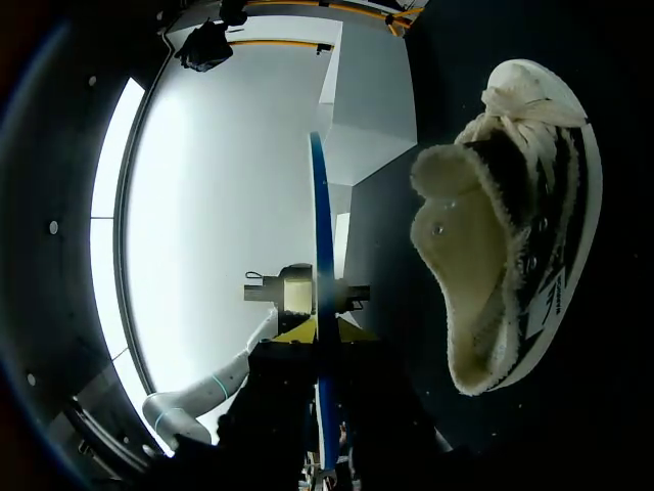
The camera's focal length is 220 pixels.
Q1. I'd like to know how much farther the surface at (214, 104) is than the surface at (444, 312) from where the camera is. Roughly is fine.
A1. around 89 centimetres

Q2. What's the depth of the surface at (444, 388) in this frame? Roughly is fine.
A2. around 18 centimetres

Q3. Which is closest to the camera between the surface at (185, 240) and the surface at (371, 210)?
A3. the surface at (371, 210)

